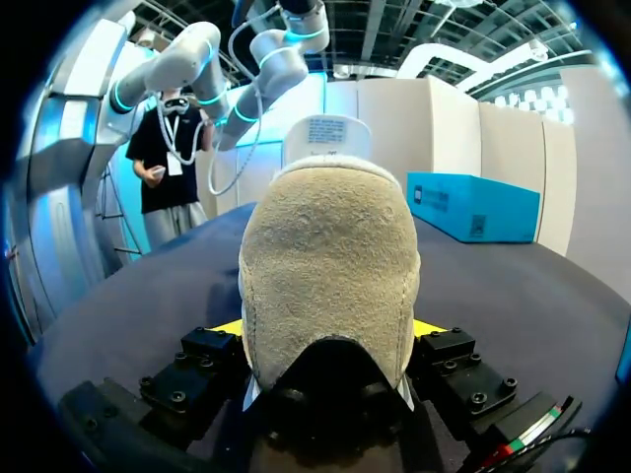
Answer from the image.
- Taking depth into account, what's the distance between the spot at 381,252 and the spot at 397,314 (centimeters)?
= 2.4
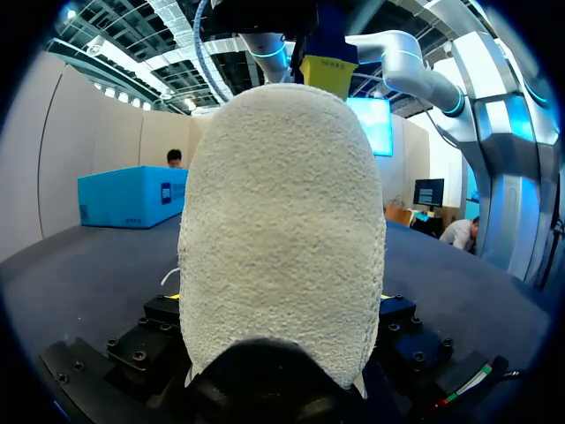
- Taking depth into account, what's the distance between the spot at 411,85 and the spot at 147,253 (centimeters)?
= 65.7
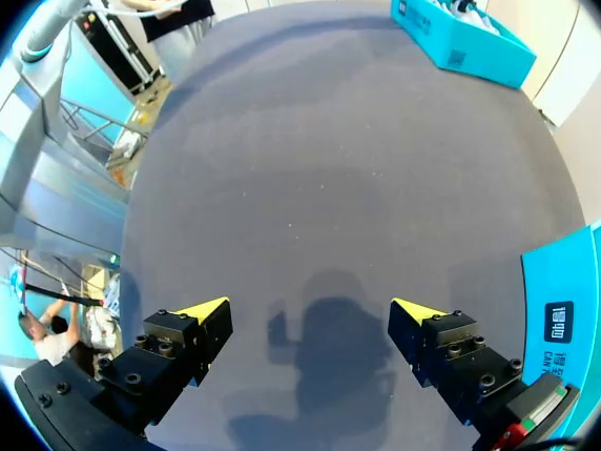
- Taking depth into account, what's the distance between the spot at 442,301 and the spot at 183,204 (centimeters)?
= 37.6
